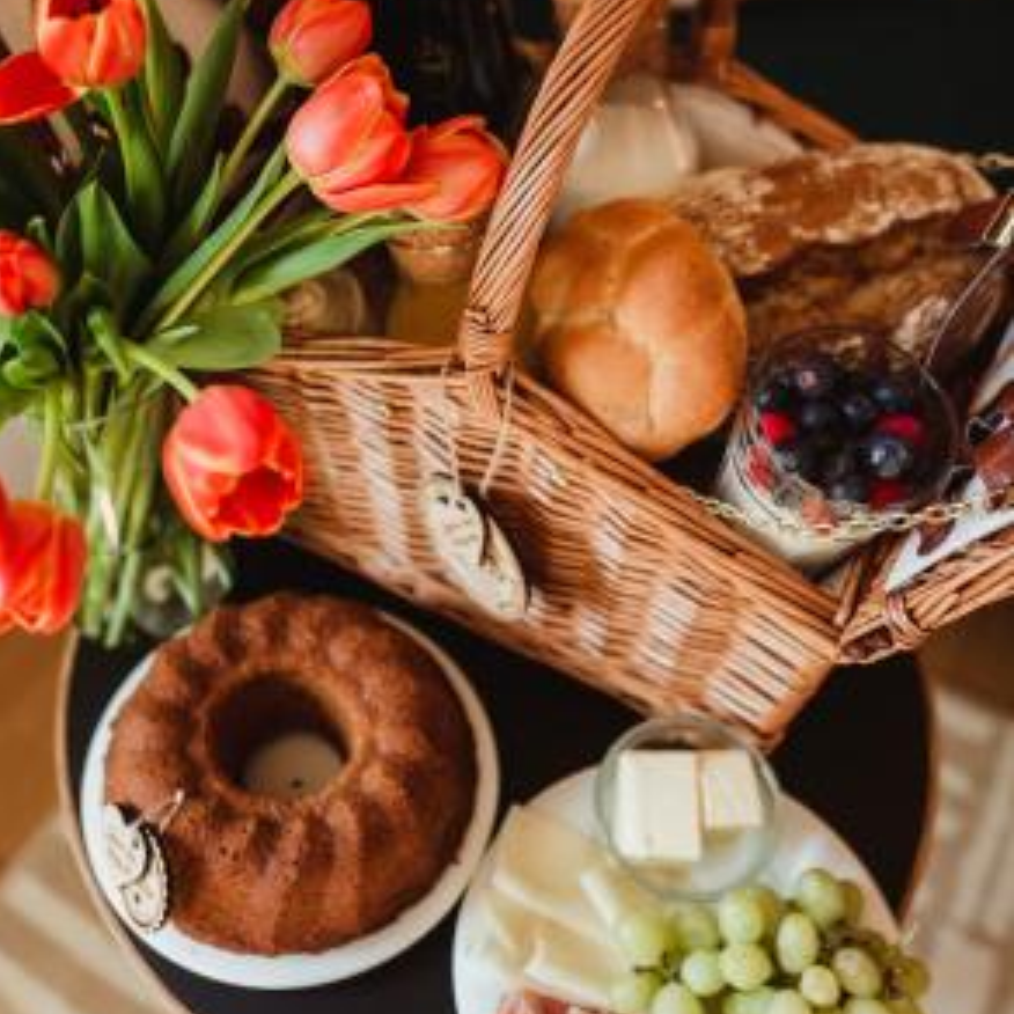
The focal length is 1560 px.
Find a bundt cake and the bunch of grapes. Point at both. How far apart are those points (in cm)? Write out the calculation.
Bundt cake: pixel (310, 831), depth ≈ 75.6 cm
Bunch of grapes: pixel (772, 974), depth ≈ 75.4 cm
Offset in the image plane ≈ 23.4 cm
Depth offset = 75.6 − 75.4 = 0.2 cm
Total distance = √(offset in the image plane² + depth offset²) = √(23.4² + 0.2²) = 23.4 cm
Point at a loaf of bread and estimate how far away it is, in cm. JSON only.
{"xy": [845, 237], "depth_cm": 82.8}
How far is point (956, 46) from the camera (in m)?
1.237
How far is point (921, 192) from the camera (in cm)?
83.9
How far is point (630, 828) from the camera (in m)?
0.784
